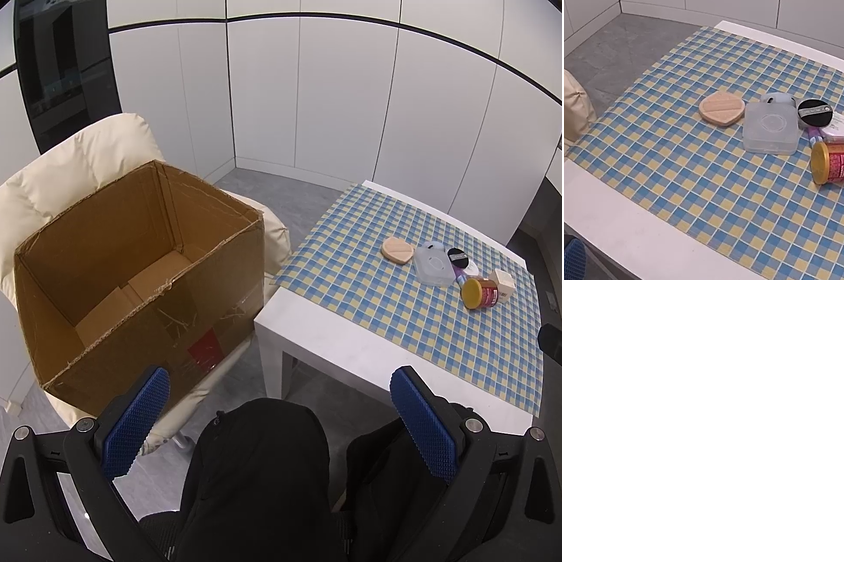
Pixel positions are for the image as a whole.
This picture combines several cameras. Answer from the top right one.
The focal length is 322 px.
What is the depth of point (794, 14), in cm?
128.4
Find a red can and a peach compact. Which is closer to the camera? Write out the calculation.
Red can: pixel (838, 160), depth ≈ 38.1 cm
Peach compact: pixel (722, 108), depth ≈ 48.5 cm
Compare the depths: 38.1 < 48.5
Closer: red can
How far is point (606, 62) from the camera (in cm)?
135.9
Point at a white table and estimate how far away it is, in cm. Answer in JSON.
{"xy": [663, 262], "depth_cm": 35.2}
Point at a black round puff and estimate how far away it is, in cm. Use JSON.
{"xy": [813, 113], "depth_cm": 46.1}
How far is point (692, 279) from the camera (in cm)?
33.9
